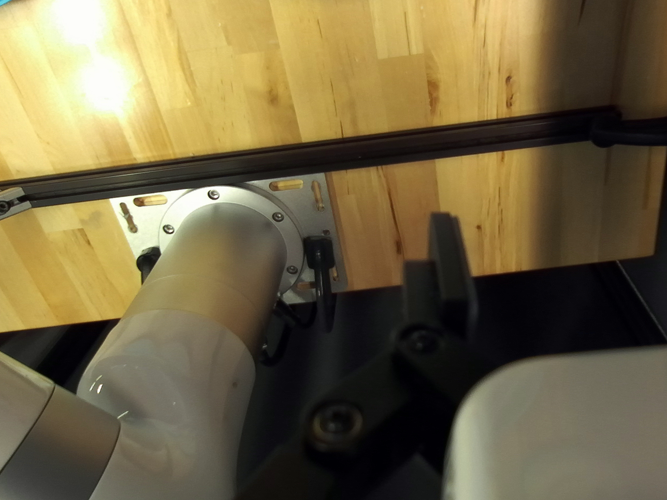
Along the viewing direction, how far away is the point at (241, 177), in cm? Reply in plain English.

Relative to the camera, the point at (241, 177) sits at a depth of 46.7 centimeters.

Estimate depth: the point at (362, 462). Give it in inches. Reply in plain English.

The range from the camera to the point at (362, 462) is 3.7 inches.

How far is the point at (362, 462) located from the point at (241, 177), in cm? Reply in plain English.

The distance from the point at (362, 462) to the point at (241, 177) is 39.5 centimeters.

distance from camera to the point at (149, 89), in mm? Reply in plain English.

Looking through the camera, the point at (149, 89) is about 441 millimeters away.

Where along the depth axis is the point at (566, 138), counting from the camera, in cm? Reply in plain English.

From where the picture was taken, the point at (566, 138) is about 42.0 centimeters away.

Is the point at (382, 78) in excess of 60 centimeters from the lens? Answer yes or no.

No.

